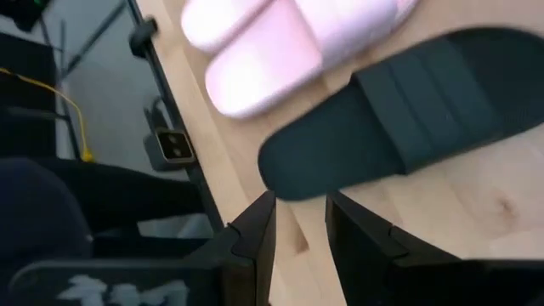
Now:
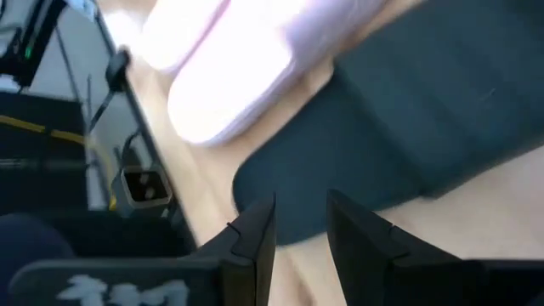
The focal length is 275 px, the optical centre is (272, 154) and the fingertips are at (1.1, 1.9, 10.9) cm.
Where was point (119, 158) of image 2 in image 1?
[149, 118]
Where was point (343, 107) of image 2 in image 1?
[354, 106]
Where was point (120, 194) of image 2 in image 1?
[155, 150]
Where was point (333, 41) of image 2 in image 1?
[350, 54]
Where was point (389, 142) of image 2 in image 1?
[386, 136]
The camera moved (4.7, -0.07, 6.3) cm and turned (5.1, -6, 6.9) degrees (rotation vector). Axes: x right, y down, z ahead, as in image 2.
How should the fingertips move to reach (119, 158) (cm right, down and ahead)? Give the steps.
In image 1: (149, 118)
Lens distortion: small
Corrected for the turn = (149, 118) rotated by (-5.1, 6, -6.9) degrees = (181, 156)
Disparity in x = 181 - 119 = 62 px
Pixels from centre = 181 - 272 = -91 px
Depth = (focal length × move right - pixels from centre × move ahead) / disparity = (275 × 4.7 - (-91) × 6.3) / 62 = (1292.5 - (-573.3)) / 62 = 1865.8 / 62 = 30.1 cm
Right of the camera ≈ -17.0 cm
Down from the camera ≈ 0.5 cm
From the fingertips = (right, down, depth) - fingertips = (-17.0, 0.5, 30.1) - (1.1, 1.9, 10.9) = (-18.1, -1.4, 19.2) cm
Between the fingers? no
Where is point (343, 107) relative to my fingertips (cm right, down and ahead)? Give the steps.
In image 1: (354, 106)
Lens distortion: small
Corrected for the turn = (354, 106) rotated by (-5.1, 6, -6.9) degrees = (380, 118)
Disparity in x = 380 - 343 = 37 px
Pixels from centre = 380 - 272 = 108 px
Depth = (focal length × move right - pixels from centre × move ahead) / disparity = (275 × 4.7 - 108 × 6.3) / 37 = (1292.5 - 680.4) / 37 = 612.1 / 37 = 16.5 cm
Right of the camera = (x - centre x) × depth / focal length = (343 - 272) × 16.5 / 275 = 4.3 cm
Down from the camera = (y - centre y) × depth / focal length = (107 - 154) × 16.5 / 275 = -2.8 cm
From the fingertips = (right, down, depth) - fingertips = (4.3, -2.8, 16.5) - (1.1, 1.9, 10.9) = (3.2, -4.7, 5.6) cm
Between the fingers? no
